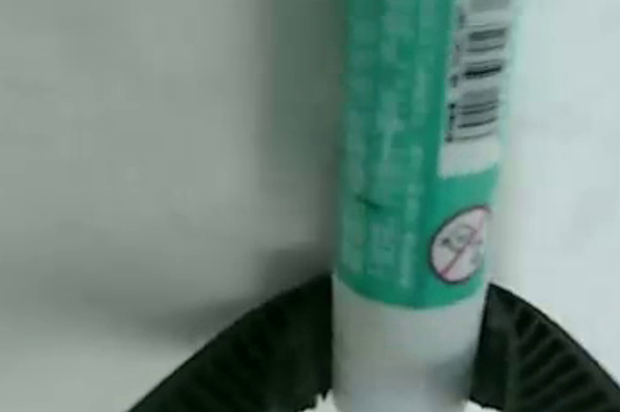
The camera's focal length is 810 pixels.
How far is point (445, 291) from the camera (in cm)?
11.2
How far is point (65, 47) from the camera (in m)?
0.113
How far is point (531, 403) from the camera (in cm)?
10.4
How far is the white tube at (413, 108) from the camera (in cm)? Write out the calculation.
True span: about 2.1 cm
Edges: (343, 106), (502, 112)
Span in the image = sqrt((502 - 343)^2 + (112 - 106)^2) = 159 px
Depth = focal length * true span / span in the image = 810 * 2.1 / 159 = 10.7 cm
